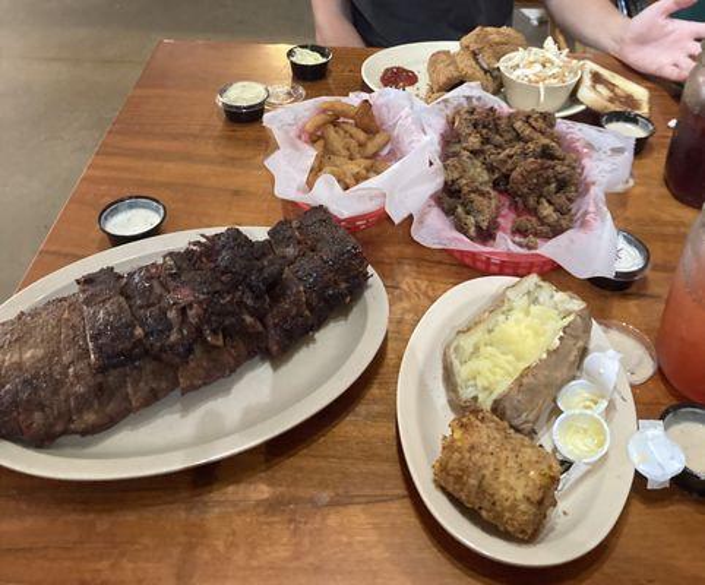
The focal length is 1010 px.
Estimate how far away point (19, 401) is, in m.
0.717
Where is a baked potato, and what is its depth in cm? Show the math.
Position in the image: (518, 353)
Edges: (461, 408), (577, 296)
Apparent size = √((577 − 461)² + (408 − 296)²) = 161 px
Physical size ≈ 12.3 cm
Distance from the camera = focal length × physical size ÷ apparent size = 1010 × 12.3 ÷ 161 = 77.2 cm
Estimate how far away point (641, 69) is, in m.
1.162
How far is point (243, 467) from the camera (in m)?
0.742
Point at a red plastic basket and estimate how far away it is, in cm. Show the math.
Position in the image: (505, 262)
Edges: (446, 250), (558, 266)
Apparent size = √((558 − 446)² + (266 − 250)²) = 113 px
Physical size ≈ 9.9 cm
Distance from the camera = focal length × physical size ÷ apparent size = 1010 × 9.9 ÷ 113 = 88.5 cm
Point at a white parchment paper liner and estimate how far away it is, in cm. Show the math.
Position in the image: (588, 209)
Edges: (389, 198), (606, 206)
Apparent size = √((606 − 389)² + (206 − 198)²) = 217 px
Physical size ≈ 19.7 cm
Distance from the camera = focal length × physical size ÷ apparent size = 1010 × 19.7 ÷ 217 = 91.7 cm
